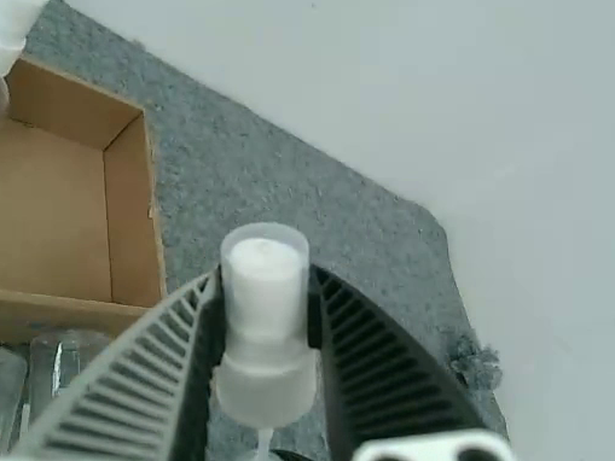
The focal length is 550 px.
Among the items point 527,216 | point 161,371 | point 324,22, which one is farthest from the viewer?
point 527,216

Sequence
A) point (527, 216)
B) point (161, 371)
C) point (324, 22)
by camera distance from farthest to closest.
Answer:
point (527, 216), point (324, 22), point (161, 371)

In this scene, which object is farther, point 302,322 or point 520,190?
point 520,190

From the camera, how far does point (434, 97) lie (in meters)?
0.727

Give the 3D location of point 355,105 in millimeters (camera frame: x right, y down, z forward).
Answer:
(64, -165, 726)

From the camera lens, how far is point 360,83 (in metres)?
0.691

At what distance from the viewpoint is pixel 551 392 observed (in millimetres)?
756

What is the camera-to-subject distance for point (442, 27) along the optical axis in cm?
62.7

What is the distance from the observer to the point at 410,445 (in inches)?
3.06

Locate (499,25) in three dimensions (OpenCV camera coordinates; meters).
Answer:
(0.220, -0.235, 0.636)

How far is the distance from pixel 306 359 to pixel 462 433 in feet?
0.190

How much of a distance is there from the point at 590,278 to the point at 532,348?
125mm

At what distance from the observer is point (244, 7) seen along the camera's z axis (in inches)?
22.88

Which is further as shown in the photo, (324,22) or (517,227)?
(517,227)

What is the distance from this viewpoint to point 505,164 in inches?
34.44

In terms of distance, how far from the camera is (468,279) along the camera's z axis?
894 millimetres

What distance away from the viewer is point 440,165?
87.2 centimetres

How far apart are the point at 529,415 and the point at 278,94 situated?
21.54 inches

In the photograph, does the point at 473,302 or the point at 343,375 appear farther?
the point at 473,302

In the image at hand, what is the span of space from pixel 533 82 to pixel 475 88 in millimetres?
80

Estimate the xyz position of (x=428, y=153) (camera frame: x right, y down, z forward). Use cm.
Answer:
(18.3, -11.6, 83.7)

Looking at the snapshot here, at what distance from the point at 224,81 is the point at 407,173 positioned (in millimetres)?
350

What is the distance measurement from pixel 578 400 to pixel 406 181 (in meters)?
0.393
